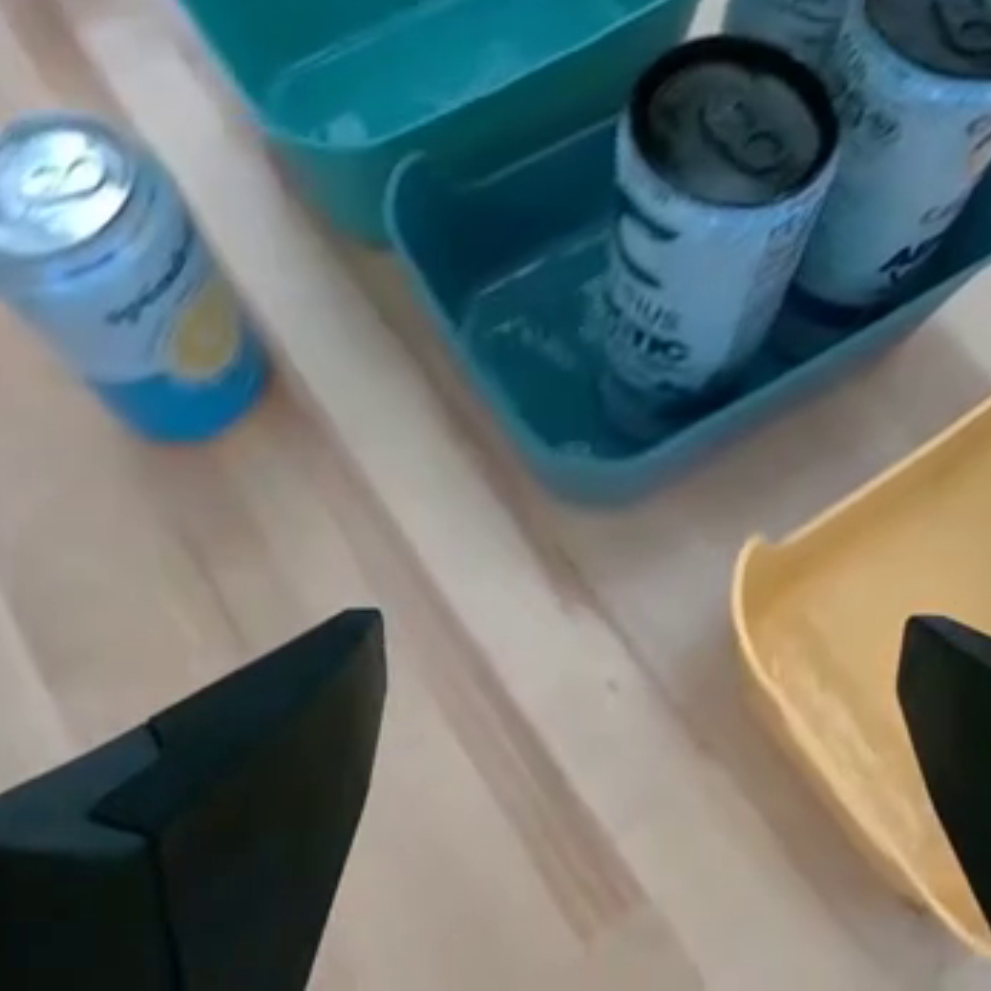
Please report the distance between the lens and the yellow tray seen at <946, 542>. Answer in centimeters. 35.6 centimeters
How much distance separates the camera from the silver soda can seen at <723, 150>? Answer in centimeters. 23.3 centimeters
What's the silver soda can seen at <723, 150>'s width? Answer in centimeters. 5.0 centimeters
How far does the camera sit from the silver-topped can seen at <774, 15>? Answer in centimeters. 28.8 centimeters
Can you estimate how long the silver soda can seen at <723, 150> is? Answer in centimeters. 11.6 centimeters
